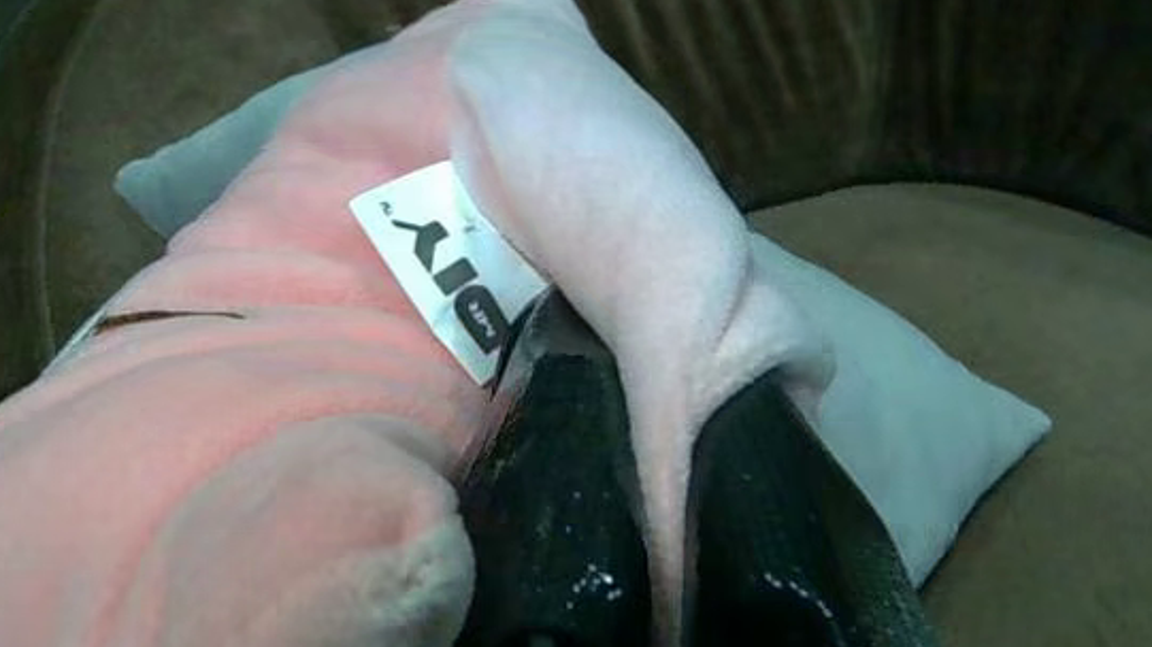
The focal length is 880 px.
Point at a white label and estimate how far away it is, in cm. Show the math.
Location: (441, 267)
Endpoints: (408, 301), (496, 230)
Apparent span = √((496 − 408)² + (301 − 230)²) = 113 px
Physical span ≈ 1.4 cm
Distance = focal length × physical span / apparent span = 880 × 1.4 / 113 = 10.9 cm
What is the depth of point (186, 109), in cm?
50.6
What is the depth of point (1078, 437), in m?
0.455
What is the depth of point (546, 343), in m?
0.078
